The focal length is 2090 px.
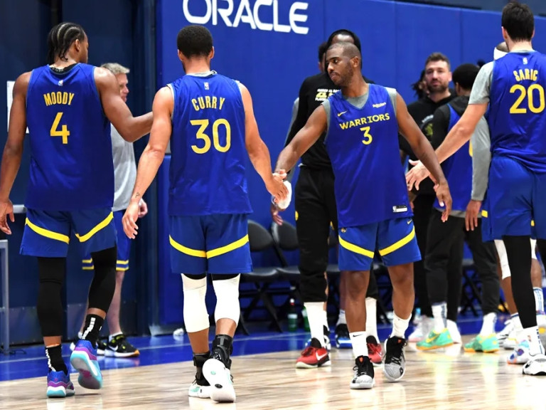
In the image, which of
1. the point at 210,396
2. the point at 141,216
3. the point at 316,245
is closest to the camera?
the point at 210,396

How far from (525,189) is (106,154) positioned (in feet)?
8.10

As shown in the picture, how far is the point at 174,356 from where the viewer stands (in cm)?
1603

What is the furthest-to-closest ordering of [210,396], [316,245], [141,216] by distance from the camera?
1. [141,216]
2. [316,245]
3. [210,396]

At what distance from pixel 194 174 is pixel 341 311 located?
604 cm

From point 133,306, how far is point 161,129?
9.10 m

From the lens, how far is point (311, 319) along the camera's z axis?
14337 mm

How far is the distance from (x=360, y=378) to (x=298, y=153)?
4.37 feet

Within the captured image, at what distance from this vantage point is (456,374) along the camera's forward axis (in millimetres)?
12882

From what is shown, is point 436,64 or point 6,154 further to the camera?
point 436,64

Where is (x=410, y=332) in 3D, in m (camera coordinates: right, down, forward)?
(1.27, 1.18, 19.28)

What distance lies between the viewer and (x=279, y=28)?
21.0m

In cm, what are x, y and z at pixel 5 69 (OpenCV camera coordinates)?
(-237, -120, 1852)

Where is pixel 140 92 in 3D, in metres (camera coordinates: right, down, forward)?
(-1.24, -1.05, 19.53)

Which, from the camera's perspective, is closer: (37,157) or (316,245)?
(37,157)

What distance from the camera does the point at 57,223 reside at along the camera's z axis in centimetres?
1160

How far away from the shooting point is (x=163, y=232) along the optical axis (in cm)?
1940

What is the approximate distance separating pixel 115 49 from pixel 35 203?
325 inches

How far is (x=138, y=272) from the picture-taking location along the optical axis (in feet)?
65.0

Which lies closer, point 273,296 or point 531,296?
point 531,296

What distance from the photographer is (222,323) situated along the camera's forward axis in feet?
36.0

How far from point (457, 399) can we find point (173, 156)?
6.45ft

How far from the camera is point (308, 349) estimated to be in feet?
46.0
